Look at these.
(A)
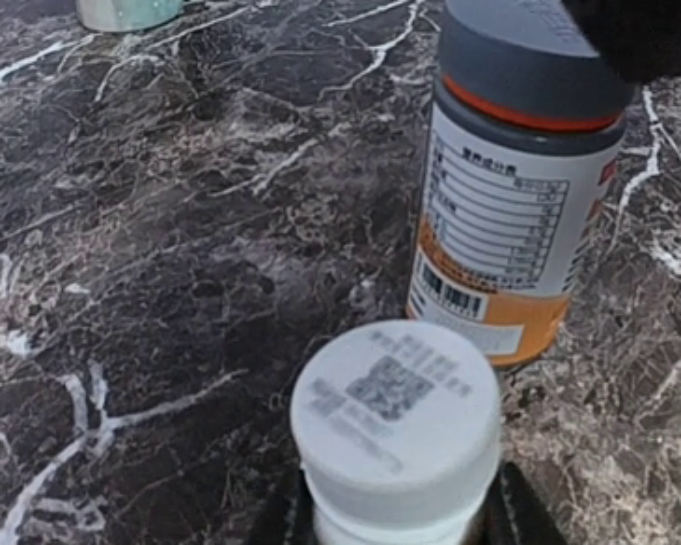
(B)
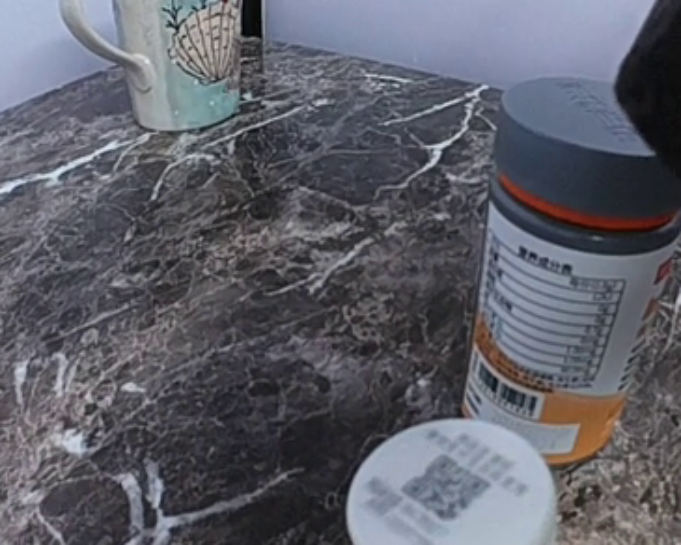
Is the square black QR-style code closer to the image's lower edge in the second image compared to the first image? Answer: yes
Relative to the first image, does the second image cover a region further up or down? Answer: up
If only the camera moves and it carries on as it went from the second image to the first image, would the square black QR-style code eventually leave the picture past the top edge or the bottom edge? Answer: the top edge
